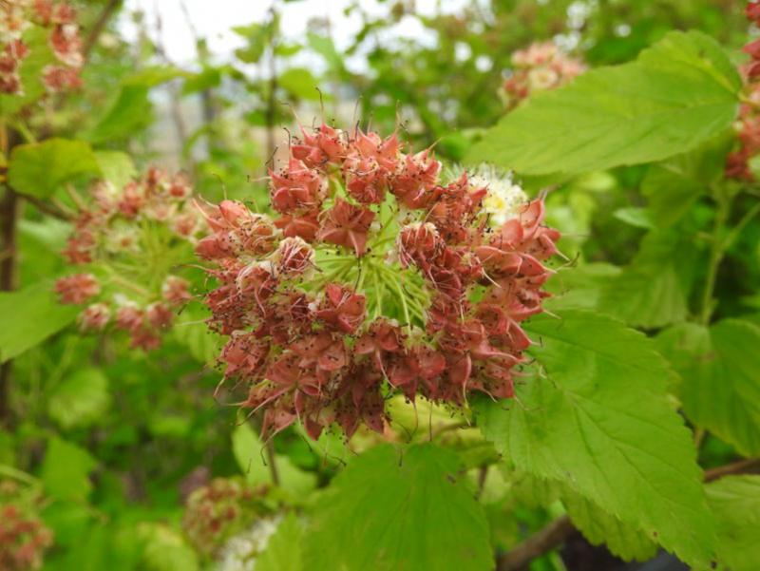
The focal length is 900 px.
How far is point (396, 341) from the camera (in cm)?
11.8
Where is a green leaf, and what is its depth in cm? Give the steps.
Pixel: (622, 111)
Edge pixels: (468, 159), (738, 75)
Apparent size = sqrt((738 - 468)^2 + (159 - 75)^2) = 283 px
True size: about 4.5 cm
Depth = focal length * true size / apparent size = 900 * 4.5 / 283 = 14.3 cm
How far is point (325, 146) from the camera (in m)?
0.124
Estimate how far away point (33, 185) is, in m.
0.173
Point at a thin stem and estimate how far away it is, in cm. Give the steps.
Pixel: (714, 260)
Edge pixels: (704, 324), (724, 198)
Apparent size = sqrt((724 - 704)^2 + (324 - 198)^2) = 128 px
True size: about 2.4 cm
Depth = focal length * true size / apparent size = 900 * 2.4 / 128 = 16.9 cm
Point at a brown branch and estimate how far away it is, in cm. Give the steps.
Pixel: (536, 545)
Edge pixels: (496, 570), (572, 523)
Apparent size = sqrt((572 - 496)^2 + (570 - 523)^2) = 89 px
True size: about 1.6 cm
Depth = focal length * true size / apparent size = 900 * 1.6 / 89 = 16.2 cm
